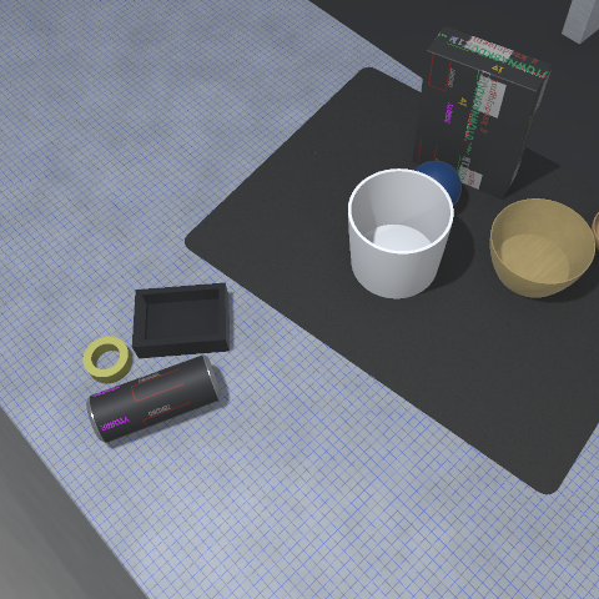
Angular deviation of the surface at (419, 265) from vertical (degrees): 2°
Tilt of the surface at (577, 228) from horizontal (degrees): 80°
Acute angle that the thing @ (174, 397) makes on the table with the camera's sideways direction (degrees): 21°
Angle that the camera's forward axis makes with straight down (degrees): 30°
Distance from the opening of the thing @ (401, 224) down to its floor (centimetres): 9.8 cm
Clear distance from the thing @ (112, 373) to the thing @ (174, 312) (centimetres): 0.7 cm
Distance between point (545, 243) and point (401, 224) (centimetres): 18.1 cm
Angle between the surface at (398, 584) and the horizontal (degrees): 0°
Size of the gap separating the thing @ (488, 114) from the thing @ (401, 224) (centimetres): 9.4 cm
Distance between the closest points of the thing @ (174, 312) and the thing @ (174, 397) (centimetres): 1.7 cm
